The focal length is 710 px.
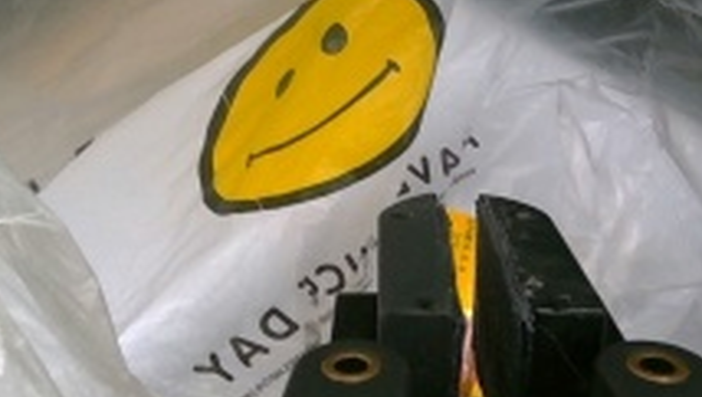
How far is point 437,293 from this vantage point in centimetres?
8.3

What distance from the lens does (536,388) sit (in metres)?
0.078

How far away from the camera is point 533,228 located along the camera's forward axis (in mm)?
99

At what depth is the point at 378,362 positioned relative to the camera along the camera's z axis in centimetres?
7.2

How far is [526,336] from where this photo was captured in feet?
0.255
